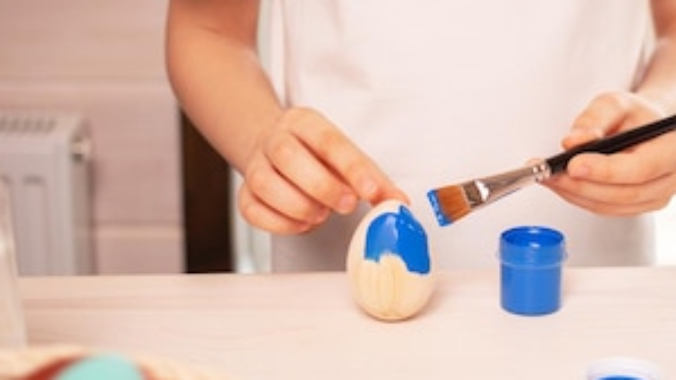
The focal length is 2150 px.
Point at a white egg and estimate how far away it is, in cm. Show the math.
Location: (390, 263)
Endpoints: (387, 202), (394, 320)
Size in the image = √((394 - 387)² + (320 - 202)²) = 118 px
True size ≈ 5.0 cm
Distance = focal length × true size / size in the image = 2150 × 5.0 / 118 = 91.1 cm
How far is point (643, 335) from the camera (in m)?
0.915
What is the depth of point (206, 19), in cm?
116.8
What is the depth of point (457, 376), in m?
0.866
